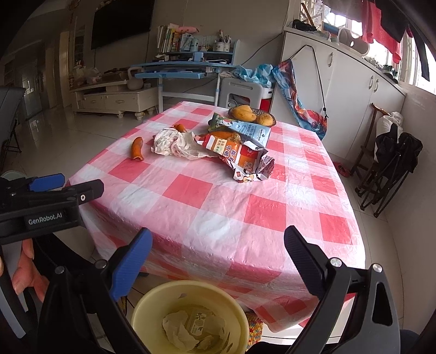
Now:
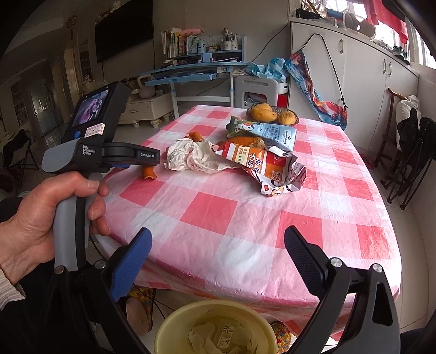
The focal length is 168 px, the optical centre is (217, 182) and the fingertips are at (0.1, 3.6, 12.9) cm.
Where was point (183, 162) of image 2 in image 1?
[168, 148]
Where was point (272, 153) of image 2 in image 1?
[246, 147]
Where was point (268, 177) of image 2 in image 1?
[241, 166]
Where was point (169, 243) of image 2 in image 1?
[152, 213]
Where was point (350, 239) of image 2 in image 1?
[312, 223]
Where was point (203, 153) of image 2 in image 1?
[186, 142]
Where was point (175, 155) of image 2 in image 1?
[162, 141]
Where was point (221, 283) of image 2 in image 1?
[195, 248]
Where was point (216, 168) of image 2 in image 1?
[196, 155]
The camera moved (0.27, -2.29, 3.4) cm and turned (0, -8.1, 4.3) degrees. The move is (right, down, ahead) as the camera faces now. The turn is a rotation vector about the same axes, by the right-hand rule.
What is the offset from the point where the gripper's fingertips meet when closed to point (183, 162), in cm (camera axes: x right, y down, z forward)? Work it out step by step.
Same point in image 1: (168, 148)
Lens distortion: too large to triangulate
Depth by eye ≈ 24.9 cm
Right of the camera = (x - centre x) · depth / focal length = (183 - 217) · 24.9 / 168 = -5.0 cm
Down from the camera = (y - centre y) · depth / focal length = (162 - 182) · 24.9 / 168 = -3.0 cm
From the fingertips = (right, down, depth) - fingertips = (-5.0, -3.0, 24.9) - (0.1, 3.6, 12.9) = (-5.1, -6.6, 12.0) cm
If I closed now, would that point be between the fingertips? no
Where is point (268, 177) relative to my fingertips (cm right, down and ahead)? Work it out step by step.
Same point in image 1: (241, 166)
Lens distortion: small
With the camera's turn undone = (241, 166) rotated by (0, 8.1, -4.3) degrees = (265, 163)
Shift in y = 163 - 177 = -14 px
Pixels from centre = 163 - 182 = -19 px
Depth = (focal length · move down - pixels from centre · move ahead) / shift = (168 · (-2.29) - (-19) · 3.4) / (-14) = (-384.72 - (-64.6)) / (-14) = -320.12 / (-14) = 22.9 cm
Right of the camera ≈ 7.1 cm
Down from the camera ≈ -0.8 cm
From the fingertips = (right, down, depth) - fingertips = (7.1, -0.8, 22.9) - (0.1, 3.6, 12.9) = (7.0, -4.4, 10.0) cm
If I closed now, would that point be between the fingertips? no
